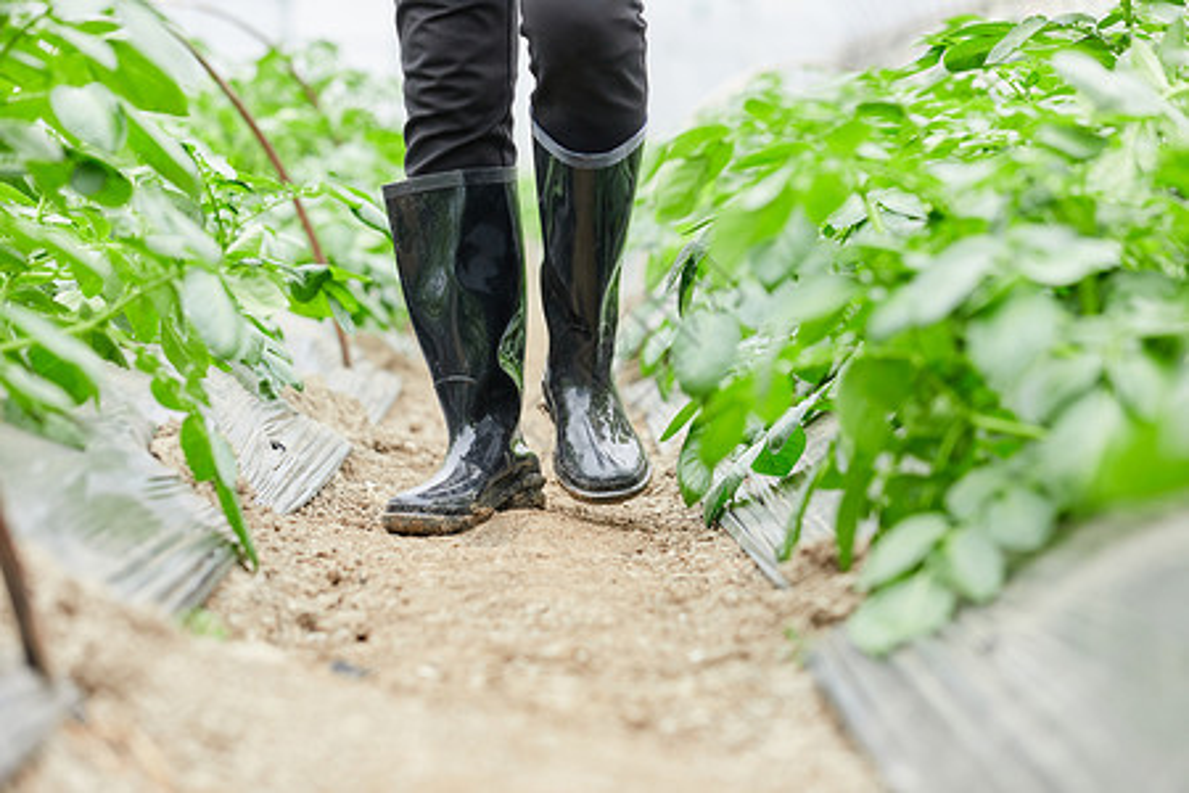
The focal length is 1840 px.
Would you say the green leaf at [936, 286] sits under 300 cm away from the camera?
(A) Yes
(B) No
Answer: (A)
